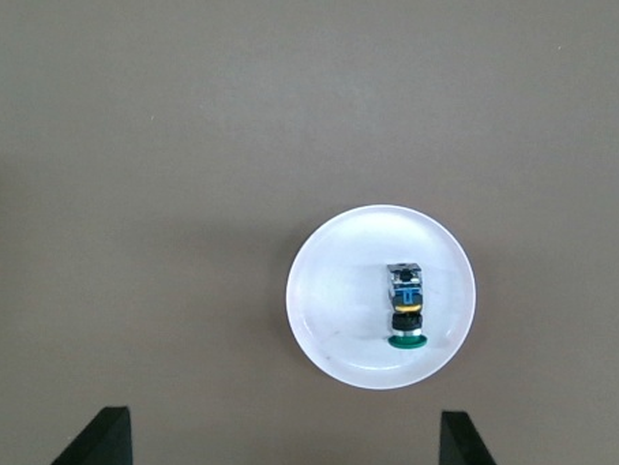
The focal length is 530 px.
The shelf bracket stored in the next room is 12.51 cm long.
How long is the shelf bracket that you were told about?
The shelf bracket is 12.51 cm long.
What's the range from the camera to the green switch near (404, 306)?
19.6 in.
Compute the depth of the point at (531, 272) in camera coordinates.
20.7 in.
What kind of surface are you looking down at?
I'm looking down at a plain, smooth, brownish-grey surface.
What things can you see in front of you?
I can see a round white plate, a small part with a green round end and a black and silver body, and two dark gripper fingers.
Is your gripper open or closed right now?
My gripper is open, with its two dark fingers spread wide apart.
